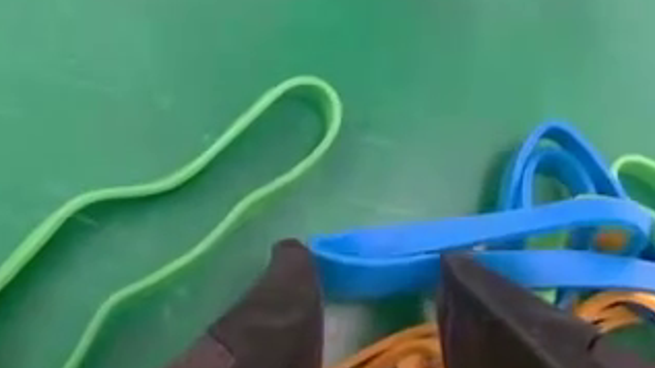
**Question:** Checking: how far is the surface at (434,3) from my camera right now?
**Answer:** 5.8 inches

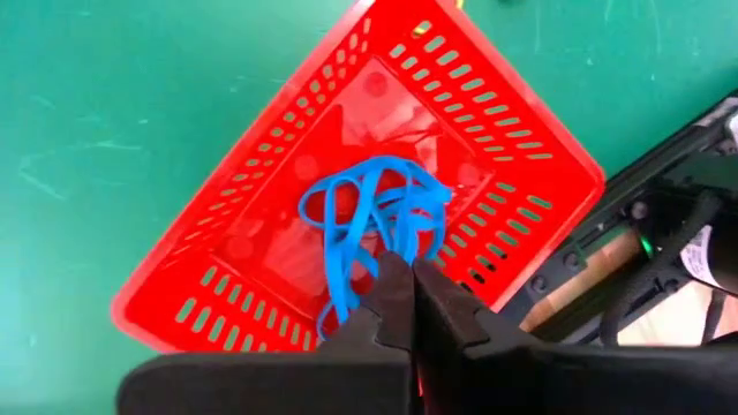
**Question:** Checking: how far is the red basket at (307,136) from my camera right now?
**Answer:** 6.8 inches

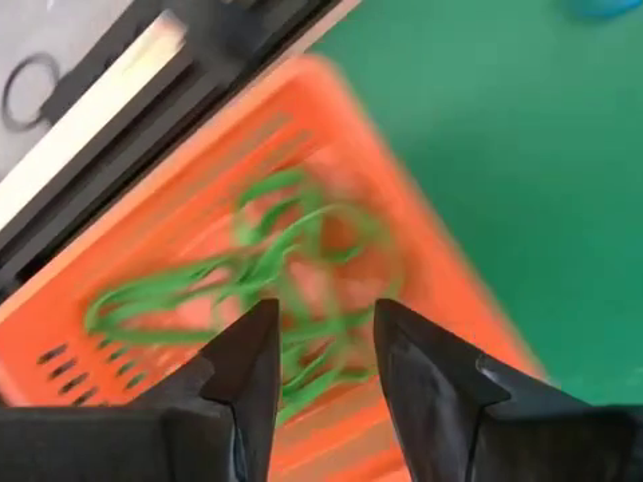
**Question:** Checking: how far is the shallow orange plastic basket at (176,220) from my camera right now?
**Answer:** 6.0 inches

